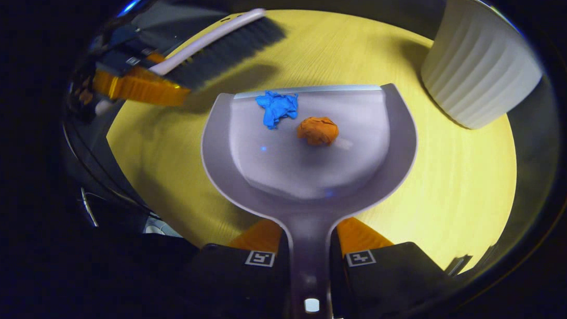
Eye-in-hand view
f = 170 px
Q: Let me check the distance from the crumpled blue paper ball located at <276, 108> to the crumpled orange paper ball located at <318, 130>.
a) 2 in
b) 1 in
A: a
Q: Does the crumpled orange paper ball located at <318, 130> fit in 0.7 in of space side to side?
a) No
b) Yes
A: a
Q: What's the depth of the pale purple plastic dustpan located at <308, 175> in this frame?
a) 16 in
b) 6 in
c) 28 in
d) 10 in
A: b
